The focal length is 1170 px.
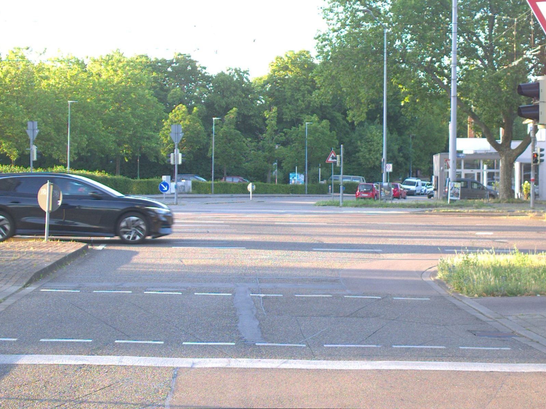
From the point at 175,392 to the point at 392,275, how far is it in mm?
11463

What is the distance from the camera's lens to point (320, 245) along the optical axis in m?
26.6

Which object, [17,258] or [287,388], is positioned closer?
[287,388]

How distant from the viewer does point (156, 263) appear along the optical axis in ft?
68.1

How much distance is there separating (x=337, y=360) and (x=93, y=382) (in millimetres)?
2430

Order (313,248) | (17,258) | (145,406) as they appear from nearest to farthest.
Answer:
(145,406) → (17,258) → (313,248)

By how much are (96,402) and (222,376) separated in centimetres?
153

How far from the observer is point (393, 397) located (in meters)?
8.73

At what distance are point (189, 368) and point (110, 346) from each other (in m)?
1.60

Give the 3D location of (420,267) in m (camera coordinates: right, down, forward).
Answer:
(2.68, 1.14, 21.31)

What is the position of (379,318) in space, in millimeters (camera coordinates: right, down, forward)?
(1265, 1353, 13917)

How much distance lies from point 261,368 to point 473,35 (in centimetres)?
5745

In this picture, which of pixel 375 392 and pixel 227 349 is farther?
pixel 227 349

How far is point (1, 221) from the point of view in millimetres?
25568

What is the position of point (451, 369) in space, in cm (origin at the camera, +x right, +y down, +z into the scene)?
(154, 142, 1014)

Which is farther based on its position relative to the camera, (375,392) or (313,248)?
(313,248)

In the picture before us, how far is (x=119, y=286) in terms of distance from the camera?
54.5 ft

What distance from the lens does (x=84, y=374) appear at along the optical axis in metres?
9.55

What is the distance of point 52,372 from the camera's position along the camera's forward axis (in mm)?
9557

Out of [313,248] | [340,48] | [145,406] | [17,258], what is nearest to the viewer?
[145,406]

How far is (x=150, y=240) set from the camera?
27.1 m

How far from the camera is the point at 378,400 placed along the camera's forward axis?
28.2 ft

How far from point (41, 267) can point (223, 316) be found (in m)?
5.16
